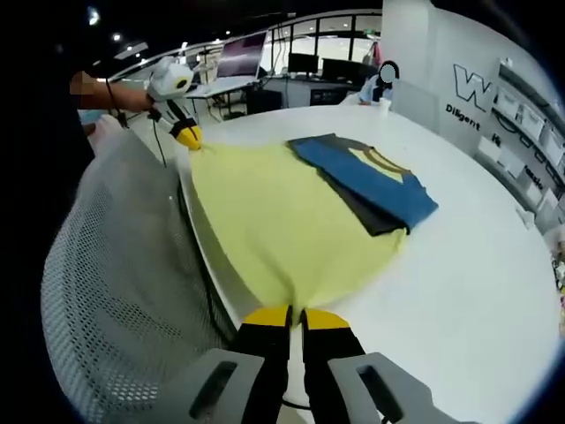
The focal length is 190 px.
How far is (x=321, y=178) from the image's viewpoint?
0.33m

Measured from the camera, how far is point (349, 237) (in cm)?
24.5

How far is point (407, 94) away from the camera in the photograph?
0.89 metres

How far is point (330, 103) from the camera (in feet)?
6.73

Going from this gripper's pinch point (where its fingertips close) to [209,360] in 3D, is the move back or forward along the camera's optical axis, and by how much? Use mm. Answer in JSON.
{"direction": "back", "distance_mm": 79}

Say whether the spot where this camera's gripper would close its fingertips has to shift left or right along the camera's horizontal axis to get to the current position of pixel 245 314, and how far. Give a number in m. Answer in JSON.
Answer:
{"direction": "left", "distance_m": 0.060}

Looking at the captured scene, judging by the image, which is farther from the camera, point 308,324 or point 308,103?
point 308,103

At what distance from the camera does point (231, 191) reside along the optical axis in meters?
0.26

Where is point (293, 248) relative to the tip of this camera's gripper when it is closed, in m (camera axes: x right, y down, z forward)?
(-0.010, -0.022, 0.091)

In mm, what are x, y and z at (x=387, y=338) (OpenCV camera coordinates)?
(103, 127, 153)

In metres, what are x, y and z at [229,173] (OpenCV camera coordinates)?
(-0.100, -0.076, 0.282)

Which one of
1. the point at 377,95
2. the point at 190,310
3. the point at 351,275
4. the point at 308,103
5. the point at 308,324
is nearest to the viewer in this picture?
the point at 308,324

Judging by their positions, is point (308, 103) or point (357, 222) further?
point (308, 103)

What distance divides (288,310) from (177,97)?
15.70 inches

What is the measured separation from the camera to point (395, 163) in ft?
1.31

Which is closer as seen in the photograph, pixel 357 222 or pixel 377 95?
pixel 357 222

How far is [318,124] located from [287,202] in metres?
0.40

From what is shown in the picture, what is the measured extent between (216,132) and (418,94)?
4.392 ft

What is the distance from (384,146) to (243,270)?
0.52 m

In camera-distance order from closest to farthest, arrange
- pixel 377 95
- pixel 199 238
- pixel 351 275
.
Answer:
pixel 351 275
pixel 199 238
pixel 377 95

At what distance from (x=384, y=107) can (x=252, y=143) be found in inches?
33.23

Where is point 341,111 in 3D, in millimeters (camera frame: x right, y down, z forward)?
(217, -486, 714)

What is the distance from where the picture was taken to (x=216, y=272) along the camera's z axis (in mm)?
207

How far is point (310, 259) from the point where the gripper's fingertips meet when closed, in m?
0.09

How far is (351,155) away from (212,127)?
0.47m

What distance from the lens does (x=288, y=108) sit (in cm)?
225.0

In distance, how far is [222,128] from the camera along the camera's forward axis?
0.53 meters
